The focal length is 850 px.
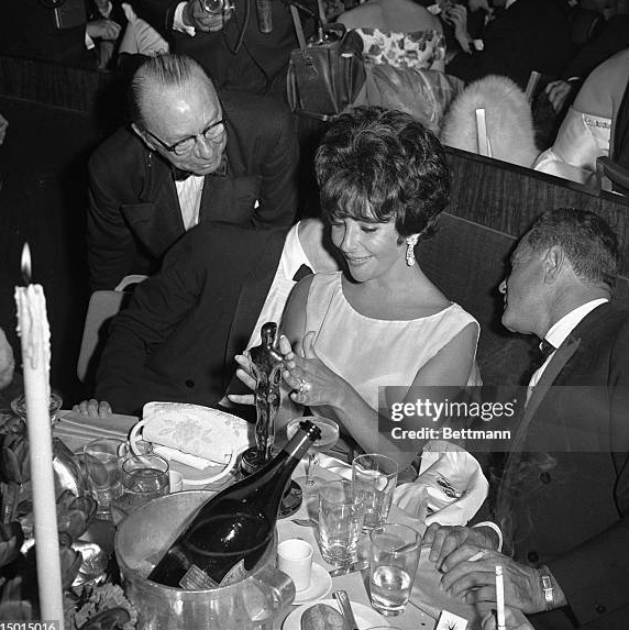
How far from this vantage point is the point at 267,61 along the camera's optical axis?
367 cm

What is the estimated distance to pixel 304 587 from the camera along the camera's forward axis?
134cm

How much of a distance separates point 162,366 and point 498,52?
8.42 feet

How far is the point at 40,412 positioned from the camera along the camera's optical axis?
0.65 metres

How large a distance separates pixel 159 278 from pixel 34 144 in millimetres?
2056

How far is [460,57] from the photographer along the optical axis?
4678 millimetres

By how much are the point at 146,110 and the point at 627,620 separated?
203 cm

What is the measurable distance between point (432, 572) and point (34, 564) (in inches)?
32.5

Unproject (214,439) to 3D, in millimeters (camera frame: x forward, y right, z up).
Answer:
(1800, -210, -263)

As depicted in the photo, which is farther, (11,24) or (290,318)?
(11,24)

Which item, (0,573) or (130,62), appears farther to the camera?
(130,62)

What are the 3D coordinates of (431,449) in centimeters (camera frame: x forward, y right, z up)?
(203, 28, -32)

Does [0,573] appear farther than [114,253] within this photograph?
No

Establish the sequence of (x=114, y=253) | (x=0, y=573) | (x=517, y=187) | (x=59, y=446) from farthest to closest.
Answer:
(x=114, y=253) > (x=517, y=187) > (x=59, y=446) > (x=0, y=573)

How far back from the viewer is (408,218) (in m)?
2.13

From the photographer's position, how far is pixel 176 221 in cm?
310

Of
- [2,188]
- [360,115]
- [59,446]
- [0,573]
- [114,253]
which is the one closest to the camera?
[0,573]

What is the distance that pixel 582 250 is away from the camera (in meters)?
2.06

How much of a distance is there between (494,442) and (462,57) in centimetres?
296

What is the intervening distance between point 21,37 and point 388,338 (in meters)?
3.08

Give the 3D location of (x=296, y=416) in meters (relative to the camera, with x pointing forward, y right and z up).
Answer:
(2.16, -0.05, -0.26)

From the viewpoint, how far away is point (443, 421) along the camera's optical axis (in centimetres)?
217

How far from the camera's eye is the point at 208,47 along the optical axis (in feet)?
11.8
